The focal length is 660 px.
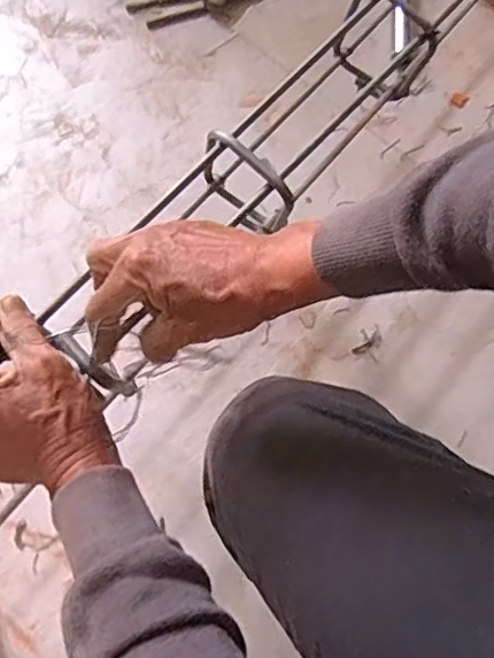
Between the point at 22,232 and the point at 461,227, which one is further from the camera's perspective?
the point at 22,232

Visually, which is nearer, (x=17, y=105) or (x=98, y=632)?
(x=98, y=632)

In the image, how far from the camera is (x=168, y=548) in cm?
37.1

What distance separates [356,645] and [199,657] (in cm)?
10.7

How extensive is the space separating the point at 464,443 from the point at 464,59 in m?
0.437

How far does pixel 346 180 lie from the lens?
695 mm

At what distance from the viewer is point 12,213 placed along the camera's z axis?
699 mm

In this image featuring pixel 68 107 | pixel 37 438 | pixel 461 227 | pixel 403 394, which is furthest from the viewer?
pixel 68 107

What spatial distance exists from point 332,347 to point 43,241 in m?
0.315

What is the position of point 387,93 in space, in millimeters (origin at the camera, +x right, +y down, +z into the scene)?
(137, -230, 612)

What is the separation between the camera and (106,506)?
381 millimetres

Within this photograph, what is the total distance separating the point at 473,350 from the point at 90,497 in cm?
39.6

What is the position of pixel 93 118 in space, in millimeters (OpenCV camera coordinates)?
(-171, -236, 725)

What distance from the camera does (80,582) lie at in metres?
0.359

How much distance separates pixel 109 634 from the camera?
13.55 inches

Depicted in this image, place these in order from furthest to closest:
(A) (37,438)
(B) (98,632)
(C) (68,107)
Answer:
(C) (68,107) → (A) (37,438) → (B) (98,632)

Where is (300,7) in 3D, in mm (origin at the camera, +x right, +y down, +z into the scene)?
(64, -387, 748)

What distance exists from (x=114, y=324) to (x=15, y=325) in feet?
0.198

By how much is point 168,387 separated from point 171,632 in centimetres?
32.0

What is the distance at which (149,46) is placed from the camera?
2.457ft

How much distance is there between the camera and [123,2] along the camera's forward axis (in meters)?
0.761

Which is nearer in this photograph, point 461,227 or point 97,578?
point 461,227

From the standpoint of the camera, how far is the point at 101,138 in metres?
0.718
